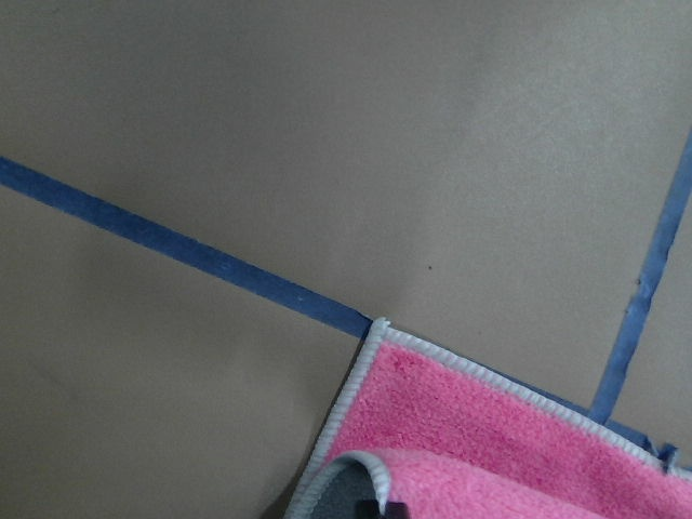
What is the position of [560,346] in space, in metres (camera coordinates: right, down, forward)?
(0.092, 0.036, 0.216)

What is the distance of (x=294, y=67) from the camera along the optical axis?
20.9cm

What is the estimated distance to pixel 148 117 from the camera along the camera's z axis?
0.202m

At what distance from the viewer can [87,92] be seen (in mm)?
200

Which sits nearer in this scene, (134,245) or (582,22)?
(134,245)

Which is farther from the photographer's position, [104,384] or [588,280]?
[588,280]

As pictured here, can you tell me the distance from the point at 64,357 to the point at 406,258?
0.141 m

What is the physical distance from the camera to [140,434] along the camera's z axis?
197 mm

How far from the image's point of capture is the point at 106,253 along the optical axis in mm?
198

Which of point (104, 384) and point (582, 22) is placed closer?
point (104, 384)

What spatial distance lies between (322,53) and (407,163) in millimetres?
58

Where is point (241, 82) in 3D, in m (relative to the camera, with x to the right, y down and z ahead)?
(-0.043, -0.074, 0.206)

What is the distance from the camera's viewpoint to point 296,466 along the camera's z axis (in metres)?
0.203

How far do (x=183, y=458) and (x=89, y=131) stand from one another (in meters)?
0.135

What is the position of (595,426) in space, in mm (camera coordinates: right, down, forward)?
(106, 70, 213)

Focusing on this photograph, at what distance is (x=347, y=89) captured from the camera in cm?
21.1

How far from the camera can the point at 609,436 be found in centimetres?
21.4

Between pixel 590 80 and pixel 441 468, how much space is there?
6.95 inches

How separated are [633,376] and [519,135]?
11.6 centimetres

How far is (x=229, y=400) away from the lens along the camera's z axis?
7.92 inches

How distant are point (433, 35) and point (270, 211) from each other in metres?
0.103
